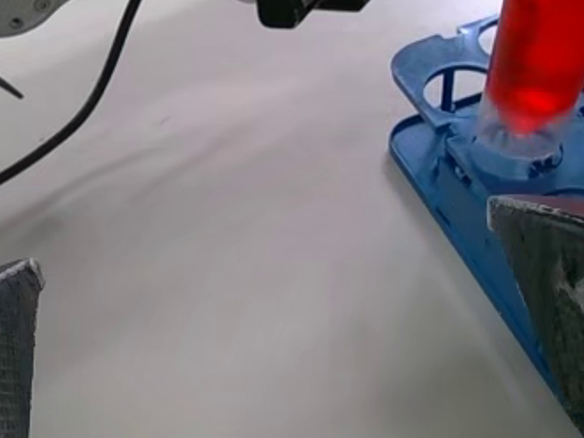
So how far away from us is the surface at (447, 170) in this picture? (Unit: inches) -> 11.4
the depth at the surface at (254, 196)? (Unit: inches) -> 11.8
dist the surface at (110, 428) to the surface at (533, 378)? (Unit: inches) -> 5.6
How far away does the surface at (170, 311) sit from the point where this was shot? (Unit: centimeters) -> 26.0
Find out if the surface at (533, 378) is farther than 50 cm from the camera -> No.
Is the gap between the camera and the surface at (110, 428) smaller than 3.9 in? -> No.
